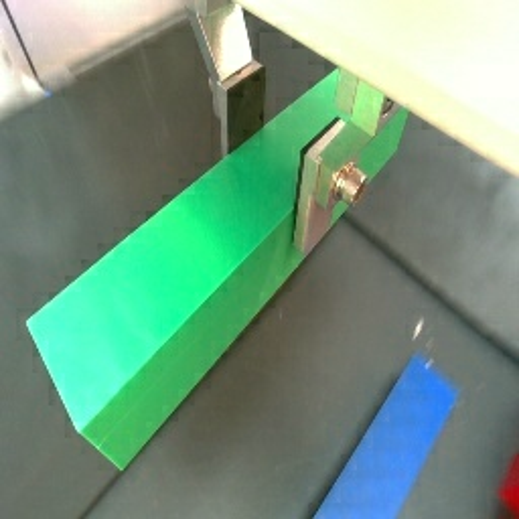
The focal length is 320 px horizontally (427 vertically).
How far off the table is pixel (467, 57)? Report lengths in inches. 9.7 in
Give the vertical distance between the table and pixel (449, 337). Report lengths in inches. 0.0 in
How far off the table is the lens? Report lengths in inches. 10.8 in
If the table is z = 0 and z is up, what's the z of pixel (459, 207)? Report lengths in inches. 2.1 in
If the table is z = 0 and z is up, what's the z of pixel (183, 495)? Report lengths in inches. 0.0 in
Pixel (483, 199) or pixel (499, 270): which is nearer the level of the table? pixel (499, 270)
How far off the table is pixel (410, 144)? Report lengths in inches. 2.8 in
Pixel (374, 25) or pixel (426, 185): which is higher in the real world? pixel (374, 25)
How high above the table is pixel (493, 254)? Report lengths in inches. 1.6 in
